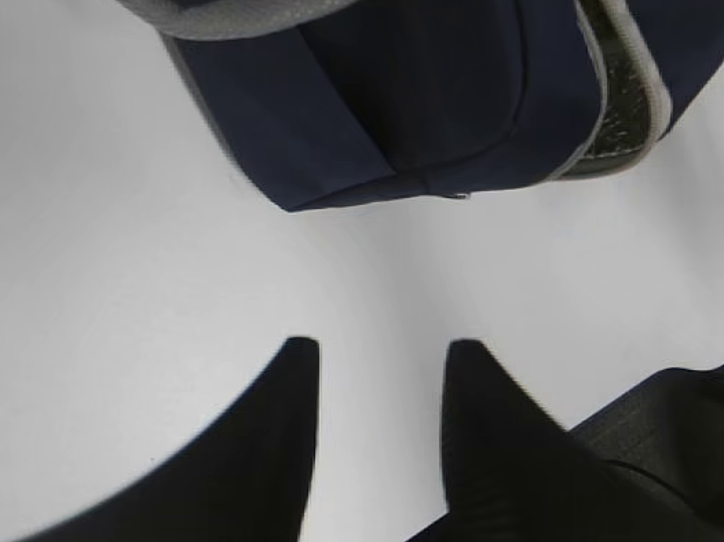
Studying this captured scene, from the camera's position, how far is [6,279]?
1.070 ft

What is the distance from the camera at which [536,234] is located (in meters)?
0.425

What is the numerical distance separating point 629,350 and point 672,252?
0.075 metres

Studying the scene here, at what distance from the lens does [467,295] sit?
1.346 ft

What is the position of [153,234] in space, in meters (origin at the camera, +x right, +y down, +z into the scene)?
(-0.106, -0.019, 0.347)

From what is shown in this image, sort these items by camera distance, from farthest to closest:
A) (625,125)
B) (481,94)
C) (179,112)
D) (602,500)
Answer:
1. (179,112)
2. (625,125)
3. (481,94)
4. (602,500)

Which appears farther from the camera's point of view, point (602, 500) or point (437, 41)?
point (437, 41)

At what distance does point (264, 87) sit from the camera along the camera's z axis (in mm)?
260

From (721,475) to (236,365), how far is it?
1.326 m

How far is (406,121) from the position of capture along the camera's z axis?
0.214 metres

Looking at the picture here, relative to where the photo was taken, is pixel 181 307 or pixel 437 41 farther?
pixel 181 307

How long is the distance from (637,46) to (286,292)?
214 mm

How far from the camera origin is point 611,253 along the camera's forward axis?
0.445 metres

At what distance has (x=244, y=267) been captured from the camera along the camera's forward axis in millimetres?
360

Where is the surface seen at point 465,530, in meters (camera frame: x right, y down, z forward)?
(0.016, 0.038, 0.104)

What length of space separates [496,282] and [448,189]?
19.3 centimetres

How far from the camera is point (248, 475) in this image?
0.247 ft

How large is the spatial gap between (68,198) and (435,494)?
0.261 meters

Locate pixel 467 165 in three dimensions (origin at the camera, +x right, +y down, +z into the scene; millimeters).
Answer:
(33, -33, 207)

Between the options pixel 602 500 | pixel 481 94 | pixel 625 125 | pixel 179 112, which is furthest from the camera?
pixel 179 112

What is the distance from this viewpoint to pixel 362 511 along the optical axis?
0.400 meters

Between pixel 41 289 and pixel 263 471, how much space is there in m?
0.293

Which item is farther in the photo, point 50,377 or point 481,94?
point 50,377
